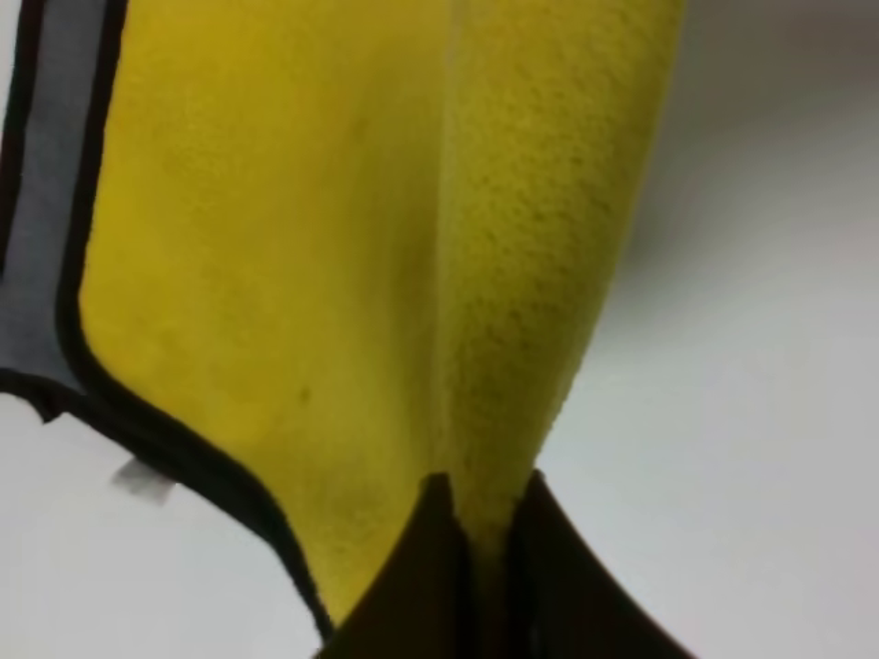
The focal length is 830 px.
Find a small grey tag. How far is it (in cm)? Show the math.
Location: (139, 479)
Edge pixels: (120, 469), (167, 493)
Size in pixels = √((167 - 120)² + (493 - 469)²) = 53 px
Real size ≈ 1.9 cm
Distance = focal length · real size / size in pixels = 830 · 1.9 / 53 = 29.8 cm
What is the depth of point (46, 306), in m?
0.288
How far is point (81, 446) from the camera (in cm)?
29.6
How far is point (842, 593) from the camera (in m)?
0.252
